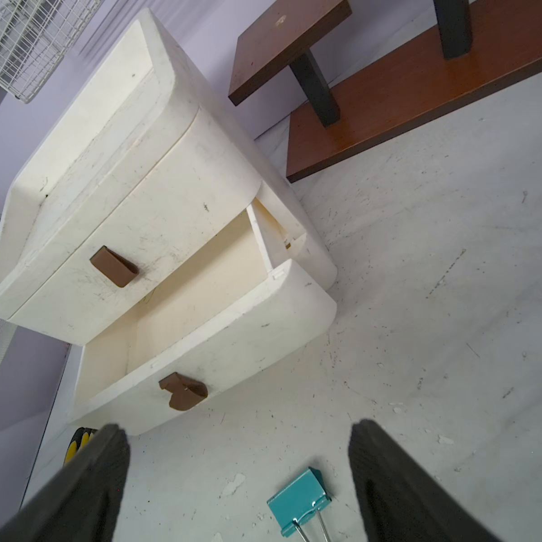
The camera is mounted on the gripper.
**Gripper needs to go left or right to reach the small brown tab handle at (187, 390)?**
left

**if the hand moves 30 centimetres straight ahead, does it still fall short of the bottom drawer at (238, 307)
Reply YES or NO.**
NO

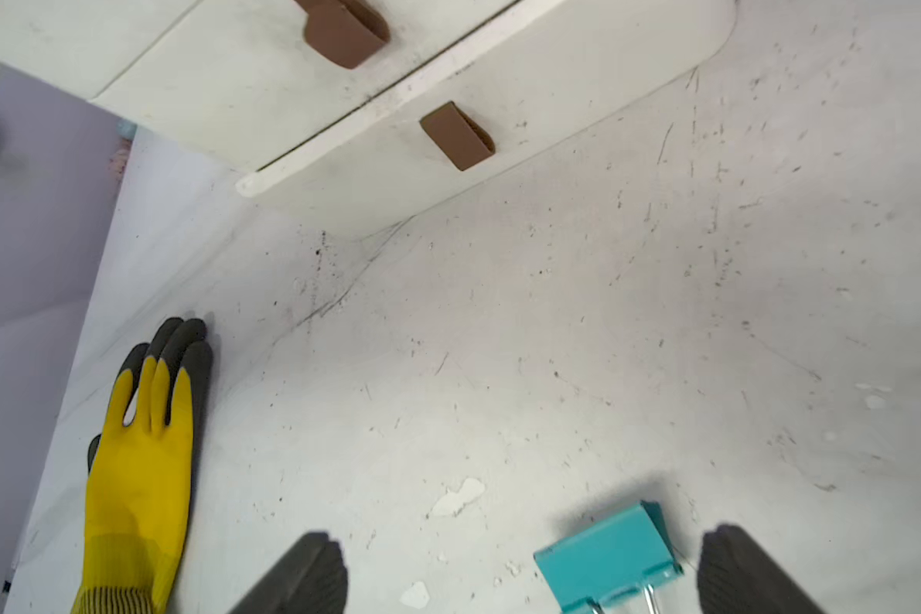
**Gripper needs to go left or right to reach the small brown tab handle at (346, 30)?**
left

**if the hand moves 20 centimetres straight ahead, does it still fall short of the small brown tab handle at (346, 30)
Reply YES or NO.**
NO

